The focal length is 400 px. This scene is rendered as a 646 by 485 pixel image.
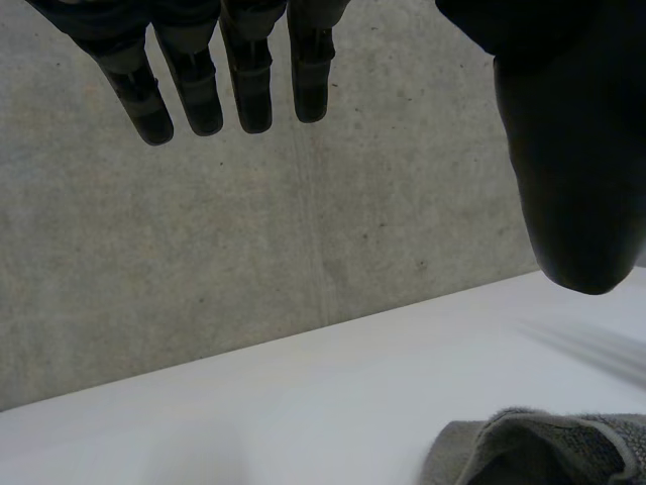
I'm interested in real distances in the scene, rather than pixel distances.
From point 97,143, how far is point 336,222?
403mm

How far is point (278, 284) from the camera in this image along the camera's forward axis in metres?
0.706

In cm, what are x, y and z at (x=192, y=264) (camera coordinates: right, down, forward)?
(-21.8, 3.0, 65.5)

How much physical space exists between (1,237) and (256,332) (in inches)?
16.08

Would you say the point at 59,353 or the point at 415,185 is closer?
the point at 59,353

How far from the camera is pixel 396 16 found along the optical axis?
70.7cm

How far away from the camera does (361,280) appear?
0.757 m

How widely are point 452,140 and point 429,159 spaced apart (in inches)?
2.48

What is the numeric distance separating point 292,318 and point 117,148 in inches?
15.75

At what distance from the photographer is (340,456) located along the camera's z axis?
15.13 inches

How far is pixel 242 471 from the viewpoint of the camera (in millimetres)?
383

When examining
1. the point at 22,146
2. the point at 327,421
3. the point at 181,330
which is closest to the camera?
the point at 327,421

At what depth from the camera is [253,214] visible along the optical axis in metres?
0.676

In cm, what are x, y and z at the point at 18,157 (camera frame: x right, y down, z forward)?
(-43.6, -12.7, 56.0)

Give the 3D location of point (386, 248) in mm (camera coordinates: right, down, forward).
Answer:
(119, 4, 764)

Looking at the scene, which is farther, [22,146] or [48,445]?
[22,146]

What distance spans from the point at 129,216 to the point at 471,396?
21.51 inches

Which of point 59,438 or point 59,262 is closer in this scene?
point 59,438

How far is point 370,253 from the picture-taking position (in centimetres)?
75.6

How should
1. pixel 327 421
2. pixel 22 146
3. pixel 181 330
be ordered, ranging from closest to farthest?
pixel 327 421, pixel 22 146, pixel 181 330

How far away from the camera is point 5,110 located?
0.548 m

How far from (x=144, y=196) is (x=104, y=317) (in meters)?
0.203

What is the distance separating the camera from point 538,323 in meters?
0.617
